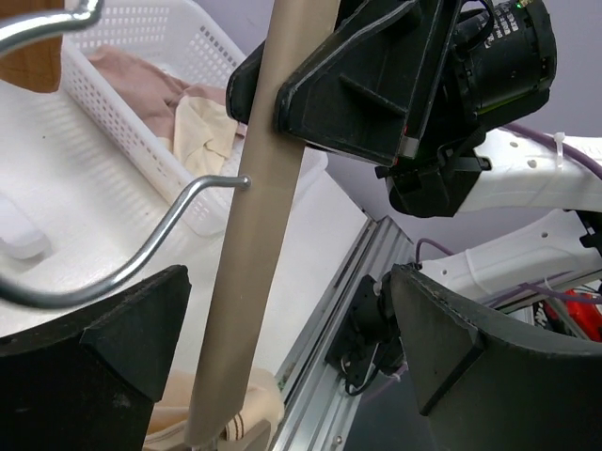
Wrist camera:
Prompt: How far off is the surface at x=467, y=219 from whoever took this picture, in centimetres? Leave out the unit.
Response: 75.3

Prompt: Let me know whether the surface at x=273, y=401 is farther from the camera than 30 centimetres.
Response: no

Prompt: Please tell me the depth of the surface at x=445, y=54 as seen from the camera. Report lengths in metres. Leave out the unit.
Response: 0.171

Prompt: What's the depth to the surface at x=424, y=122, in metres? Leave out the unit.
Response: 0.179

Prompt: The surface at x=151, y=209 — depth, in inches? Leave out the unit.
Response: 18.5

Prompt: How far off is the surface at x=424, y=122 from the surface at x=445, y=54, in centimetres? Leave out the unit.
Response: 3.2

